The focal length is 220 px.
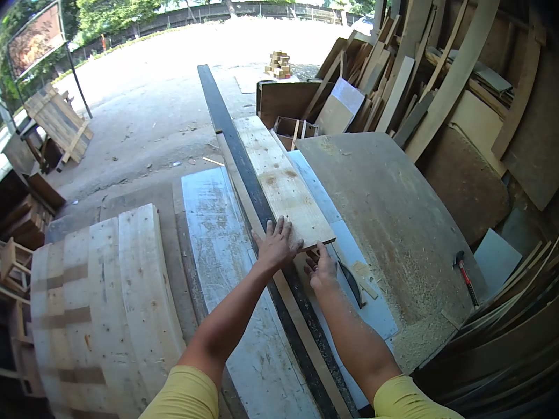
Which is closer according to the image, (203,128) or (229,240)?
(229,240)

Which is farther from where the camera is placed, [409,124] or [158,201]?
[409,124]

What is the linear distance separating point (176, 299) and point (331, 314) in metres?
0.406

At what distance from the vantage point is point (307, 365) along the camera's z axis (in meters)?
0.439

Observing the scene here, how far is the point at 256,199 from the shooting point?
69.7 centimetres

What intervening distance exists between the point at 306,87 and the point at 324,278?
1748 millimetres

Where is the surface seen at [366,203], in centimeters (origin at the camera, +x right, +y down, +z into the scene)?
(32.0, -2.1, 76.2)

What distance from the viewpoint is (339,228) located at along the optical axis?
0.695 meters

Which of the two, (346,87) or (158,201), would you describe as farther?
(346,87)

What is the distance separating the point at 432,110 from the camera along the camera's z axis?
1.071m

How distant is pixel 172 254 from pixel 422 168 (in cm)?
147.7

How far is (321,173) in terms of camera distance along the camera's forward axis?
0.823 metres

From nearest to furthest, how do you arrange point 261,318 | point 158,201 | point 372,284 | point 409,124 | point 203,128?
point 261,318, point 372,284, point 158,201, point 409,124, point 203,128

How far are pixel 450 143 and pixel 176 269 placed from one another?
1598 millimetres

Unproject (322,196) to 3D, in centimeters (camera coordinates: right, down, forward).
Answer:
(15.3, -4.7, 75.9)

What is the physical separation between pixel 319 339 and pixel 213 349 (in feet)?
0.981

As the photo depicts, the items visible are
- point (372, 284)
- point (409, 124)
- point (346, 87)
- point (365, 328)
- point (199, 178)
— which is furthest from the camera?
point (346, 87)

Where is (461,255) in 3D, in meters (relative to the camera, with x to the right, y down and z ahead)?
(0.767, 0.189, 0.662)

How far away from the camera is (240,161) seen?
0.789 meters

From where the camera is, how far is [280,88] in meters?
1.621

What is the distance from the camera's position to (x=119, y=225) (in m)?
0.536

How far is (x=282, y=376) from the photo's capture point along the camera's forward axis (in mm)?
435

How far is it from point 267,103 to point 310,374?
1.804 metres
